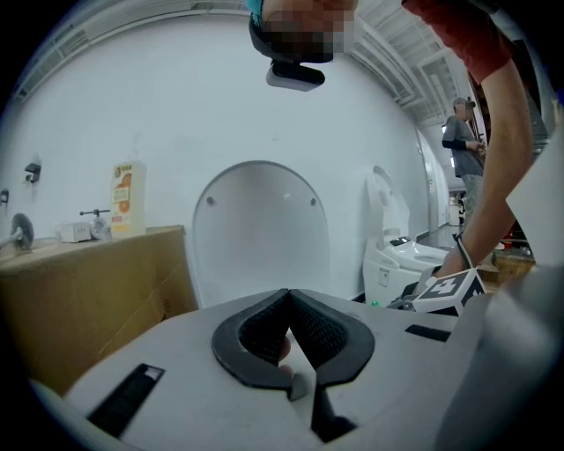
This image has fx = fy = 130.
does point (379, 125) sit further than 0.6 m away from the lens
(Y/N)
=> Y.
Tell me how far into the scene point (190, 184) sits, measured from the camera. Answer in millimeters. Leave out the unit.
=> 382
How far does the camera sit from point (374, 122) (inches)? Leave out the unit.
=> 34.5
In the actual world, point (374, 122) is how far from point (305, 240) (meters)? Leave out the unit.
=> 1.299
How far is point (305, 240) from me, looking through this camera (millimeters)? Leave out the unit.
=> 376
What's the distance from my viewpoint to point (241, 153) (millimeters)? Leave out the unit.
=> 453
